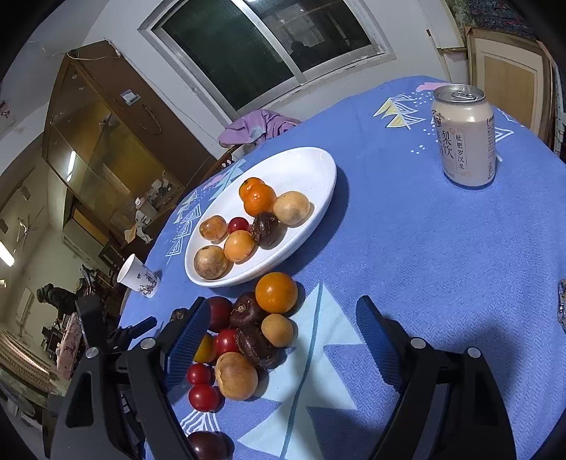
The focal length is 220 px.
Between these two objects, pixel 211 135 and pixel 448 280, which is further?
pixel 211 135

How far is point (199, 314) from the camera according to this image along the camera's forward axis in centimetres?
9.8

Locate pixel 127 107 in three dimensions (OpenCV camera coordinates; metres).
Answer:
(-0.914, -0.782, 0.840)

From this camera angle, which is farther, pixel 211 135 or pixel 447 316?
pixel 211 135

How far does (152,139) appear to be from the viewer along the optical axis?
1.001 m

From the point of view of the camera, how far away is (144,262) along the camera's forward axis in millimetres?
1573

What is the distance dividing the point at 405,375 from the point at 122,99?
152.7 centimetres

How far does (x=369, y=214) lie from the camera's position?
0.699ft

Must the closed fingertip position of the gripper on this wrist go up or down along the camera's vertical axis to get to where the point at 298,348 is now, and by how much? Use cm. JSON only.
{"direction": "down", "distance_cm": 5.4}

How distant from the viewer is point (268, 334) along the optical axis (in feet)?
0.546

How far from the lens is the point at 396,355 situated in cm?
6.8

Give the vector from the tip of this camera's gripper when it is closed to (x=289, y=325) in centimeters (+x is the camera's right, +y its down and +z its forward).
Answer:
(0.3, 3.5, 4.6)

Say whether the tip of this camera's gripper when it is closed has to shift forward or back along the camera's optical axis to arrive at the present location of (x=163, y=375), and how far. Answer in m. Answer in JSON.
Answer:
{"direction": "back", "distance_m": 0.068}

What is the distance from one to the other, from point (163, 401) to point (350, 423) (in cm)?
12.7

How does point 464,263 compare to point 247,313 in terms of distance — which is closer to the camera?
point 464,263

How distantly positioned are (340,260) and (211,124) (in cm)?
144.6

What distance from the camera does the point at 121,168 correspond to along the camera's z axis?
1133 mm

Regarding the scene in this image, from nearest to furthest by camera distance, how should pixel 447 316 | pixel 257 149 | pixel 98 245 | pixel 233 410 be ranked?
pixel 447 316
pixel 233 410
pixel 257 149
pixel 98 245

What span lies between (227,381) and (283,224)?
18.4 centimetres

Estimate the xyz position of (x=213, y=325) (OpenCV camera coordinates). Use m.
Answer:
(-0.072, 0.086, 0.204)

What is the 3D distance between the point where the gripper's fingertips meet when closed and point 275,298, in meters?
0.052

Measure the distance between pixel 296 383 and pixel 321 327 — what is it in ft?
0.169

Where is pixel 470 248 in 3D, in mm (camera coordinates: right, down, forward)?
(149, 6, 127)

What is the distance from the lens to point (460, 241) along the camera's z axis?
137 mm

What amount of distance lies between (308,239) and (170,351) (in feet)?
0.629

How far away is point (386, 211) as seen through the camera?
0.667 feet

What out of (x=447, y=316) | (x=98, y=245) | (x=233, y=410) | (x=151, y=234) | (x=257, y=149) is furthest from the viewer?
(x=98, y=245)
